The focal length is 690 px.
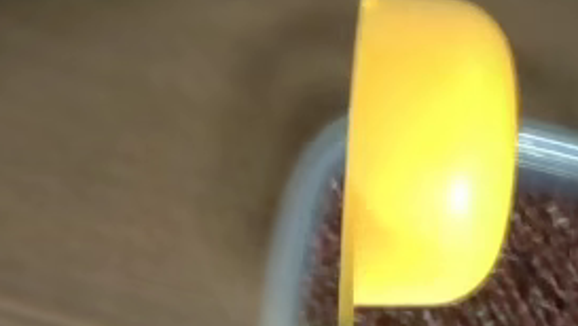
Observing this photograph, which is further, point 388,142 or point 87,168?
point 87,168

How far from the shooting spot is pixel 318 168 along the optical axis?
0.235 metres

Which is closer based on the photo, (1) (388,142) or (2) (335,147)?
(1) (388,142)

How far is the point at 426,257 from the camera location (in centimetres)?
10.6

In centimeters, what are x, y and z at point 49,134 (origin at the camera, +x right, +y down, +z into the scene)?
(-10.2, -1.3, 30.7)

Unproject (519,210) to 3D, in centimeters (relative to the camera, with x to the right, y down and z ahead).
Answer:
(9.3, 1.9, 26.9)

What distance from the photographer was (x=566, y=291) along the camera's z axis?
0.863ft

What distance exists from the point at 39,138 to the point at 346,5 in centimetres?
15.0

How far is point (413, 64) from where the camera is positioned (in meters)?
0.107

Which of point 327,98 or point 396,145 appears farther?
point 327,98

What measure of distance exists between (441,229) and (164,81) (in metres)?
0.228

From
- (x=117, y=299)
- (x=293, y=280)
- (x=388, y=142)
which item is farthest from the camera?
(x=117, y=299)

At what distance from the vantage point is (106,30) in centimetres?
31.7

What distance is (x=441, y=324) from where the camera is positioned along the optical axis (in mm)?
261

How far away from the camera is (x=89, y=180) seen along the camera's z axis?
30.4 cm

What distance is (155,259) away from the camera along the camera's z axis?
0.300m

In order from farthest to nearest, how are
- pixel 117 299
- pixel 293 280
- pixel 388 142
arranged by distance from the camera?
pixel 117 299 > pixel 293 280 > pixel 388 142

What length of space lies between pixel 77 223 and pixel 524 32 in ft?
0.733

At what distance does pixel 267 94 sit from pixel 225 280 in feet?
0.276

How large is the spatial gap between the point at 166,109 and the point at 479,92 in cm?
22.2

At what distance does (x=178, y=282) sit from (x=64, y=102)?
9.3cm

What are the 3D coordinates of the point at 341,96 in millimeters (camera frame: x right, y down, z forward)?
(25, -31, 316)

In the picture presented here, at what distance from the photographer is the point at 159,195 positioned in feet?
0.999
